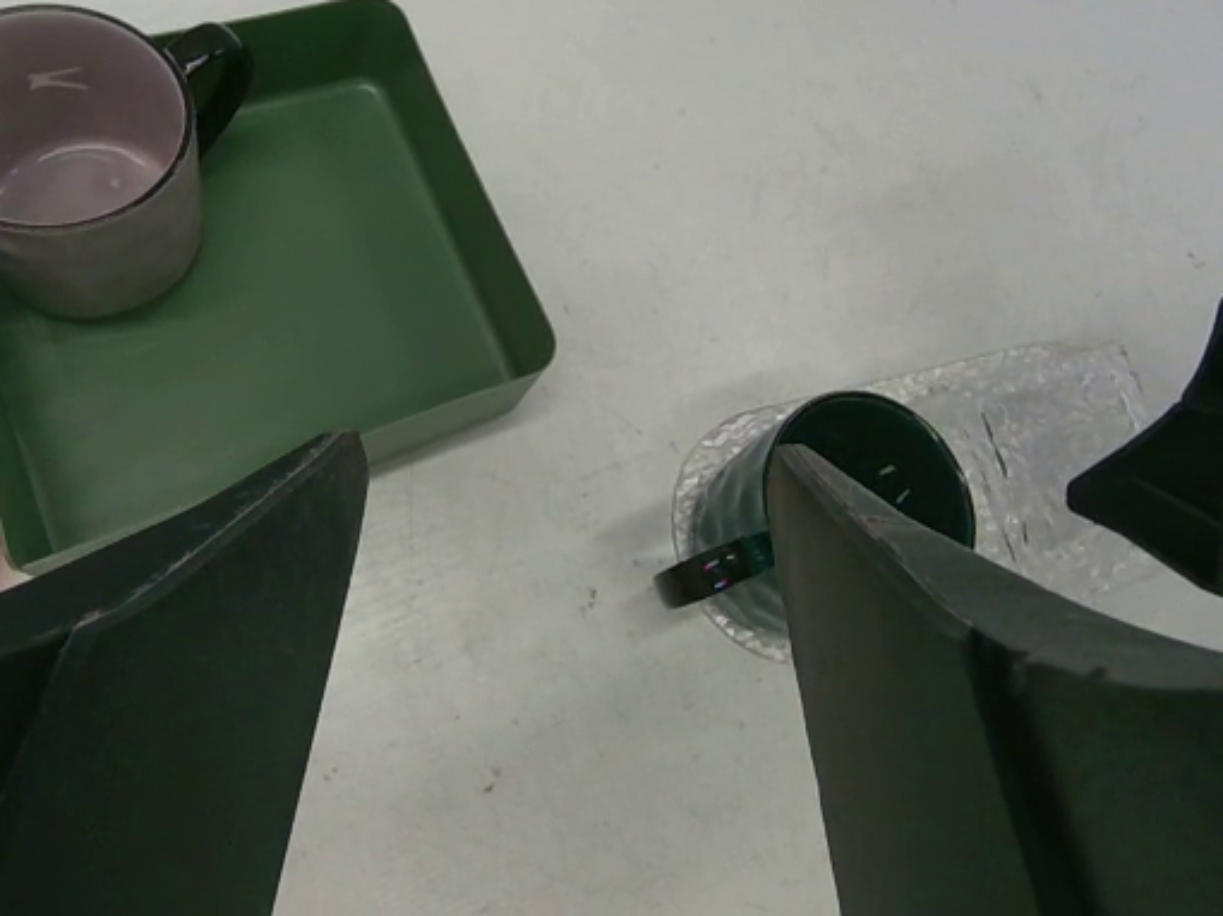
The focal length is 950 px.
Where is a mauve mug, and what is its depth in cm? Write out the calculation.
Position in the image: (53, 133)
Endpoints: (46, 309), (82, 9)
Size in the image = √((82 - 46)² + (309 - 9)²) = 302 px
Actual size ≈ 10.9 cm
Distance = focal length × actual size / size in the image = 950 × 10.9 / 302 = 34.3 cm
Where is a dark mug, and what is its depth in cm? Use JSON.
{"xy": [864, 432], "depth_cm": 36.8}
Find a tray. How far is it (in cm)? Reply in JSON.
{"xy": [356, 296], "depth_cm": 40.9}
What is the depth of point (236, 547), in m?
0.10
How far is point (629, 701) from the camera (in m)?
0.38
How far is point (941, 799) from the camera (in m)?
0.07
